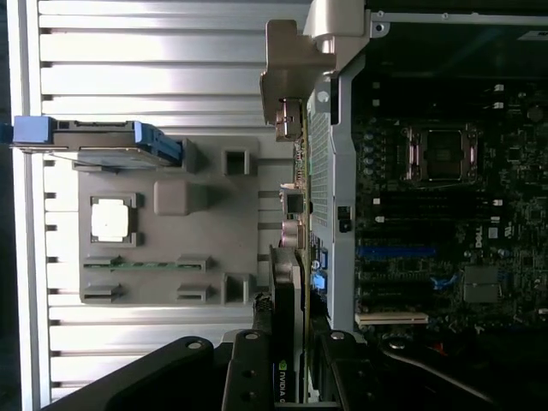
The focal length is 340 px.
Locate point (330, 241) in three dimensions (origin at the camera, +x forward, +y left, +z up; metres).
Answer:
(0.266, -0.045, -0.026)

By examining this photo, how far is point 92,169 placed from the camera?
37.7cm

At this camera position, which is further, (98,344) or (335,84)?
(98,344)

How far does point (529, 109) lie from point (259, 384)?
484 mm

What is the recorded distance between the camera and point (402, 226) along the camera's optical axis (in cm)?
40.7

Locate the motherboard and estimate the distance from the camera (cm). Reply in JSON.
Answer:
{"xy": [427, 214], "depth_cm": 40.7}

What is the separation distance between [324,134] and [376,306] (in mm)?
235

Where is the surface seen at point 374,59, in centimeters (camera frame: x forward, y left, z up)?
(34.5, -10.4, 15.4)

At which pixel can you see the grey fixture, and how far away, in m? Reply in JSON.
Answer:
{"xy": [215, 258], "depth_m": 0.419}

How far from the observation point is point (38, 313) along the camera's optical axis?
42.1 cm

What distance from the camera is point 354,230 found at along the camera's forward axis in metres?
0.256

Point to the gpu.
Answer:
(291, 223)

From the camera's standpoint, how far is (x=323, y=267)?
283mm

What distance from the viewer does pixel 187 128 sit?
41.7cm

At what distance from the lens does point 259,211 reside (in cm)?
42.3

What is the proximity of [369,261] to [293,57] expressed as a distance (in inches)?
12.97

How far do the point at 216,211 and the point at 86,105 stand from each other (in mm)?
207

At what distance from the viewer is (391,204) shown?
15.88 inches

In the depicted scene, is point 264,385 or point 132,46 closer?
point 264,385

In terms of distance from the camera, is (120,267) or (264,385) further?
(120,267)
